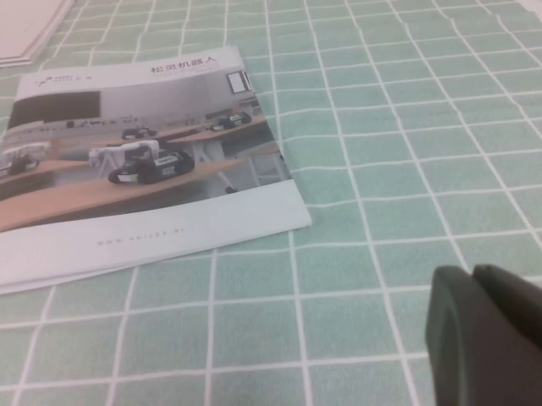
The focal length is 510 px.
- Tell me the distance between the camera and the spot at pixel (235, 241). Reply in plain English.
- The camera is 248 mm from the spot at pixel (235, 241).
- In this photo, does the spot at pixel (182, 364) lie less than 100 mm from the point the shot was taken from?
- no
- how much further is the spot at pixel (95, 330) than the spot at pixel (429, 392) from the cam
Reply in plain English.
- Close to 33 mm.
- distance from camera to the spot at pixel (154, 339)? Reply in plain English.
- That's 212 mm.
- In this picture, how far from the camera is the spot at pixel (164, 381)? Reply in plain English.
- Around 198 mm.
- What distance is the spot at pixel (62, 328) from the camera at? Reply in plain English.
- Looks like 217 mm.
